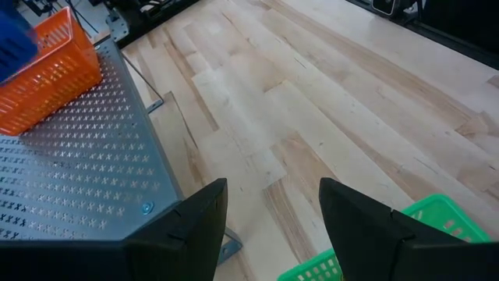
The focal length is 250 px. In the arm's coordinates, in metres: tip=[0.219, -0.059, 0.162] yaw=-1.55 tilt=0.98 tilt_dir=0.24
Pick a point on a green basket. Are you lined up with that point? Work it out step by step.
Green basket: pixel (435, 211)
Going straight down, the gripper lands at: (319, 258)
Offset right in the image ≈ 0.100 m
Offset up in the image ≈ 0.022 m
Image right, in the arm's axes = (cos(yaw), sin(yaw)) = (cos(-1.55), sin(-1.55)) = (0.021, -1.000)
Image up, in the arm's axes = (-sin(yaw), cos(yaw)) = (1.000, 0.021)
Move = offset right * image right + offset up * image up = 0.100 * (0.021, -1.000) + 0.022 * (1.000, 0.021) = (0.024, -0.100) m
Target = tip + move = (0.219, -0.059) + (0.024, -0.100) = (0.243, -0.159) m
Distance to move = sqrt(0.024^2 + (-0.100)^2) = 0.103 m
Lined up (within 0.02 m)? 0.103 >= 0.02, so no
